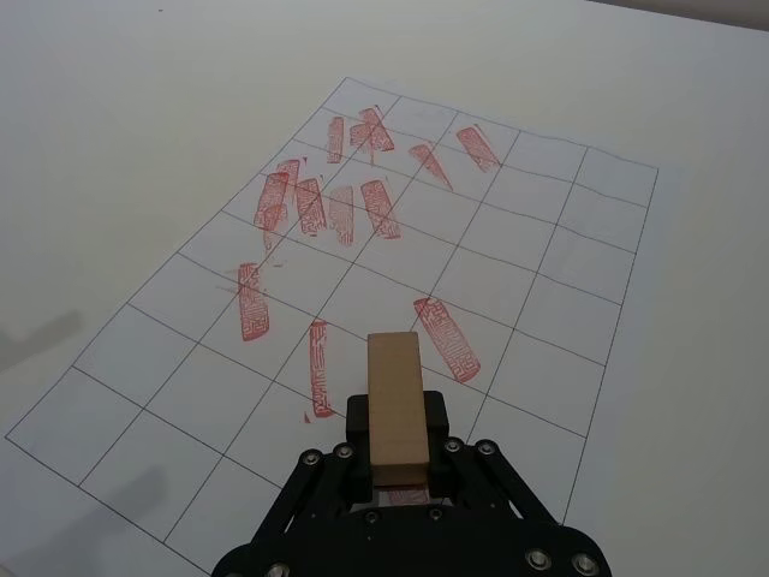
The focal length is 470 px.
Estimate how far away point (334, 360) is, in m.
0.20
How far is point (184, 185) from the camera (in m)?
0.24
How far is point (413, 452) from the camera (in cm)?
14.8
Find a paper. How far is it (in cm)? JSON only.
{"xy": [482, 235], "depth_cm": 21.8}
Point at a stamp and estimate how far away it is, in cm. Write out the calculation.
Pixel: (445, 331)
Endpoints: (424, 298), (471, 378)
Apparent size = √((471 − 424)² + (378 − 298)²) = 93 px
True size ≈ 4.0 cm
Distance = focal length × true size ÷ apparent size = 470 × 4.0 ÷ 93 = 20.2 cm
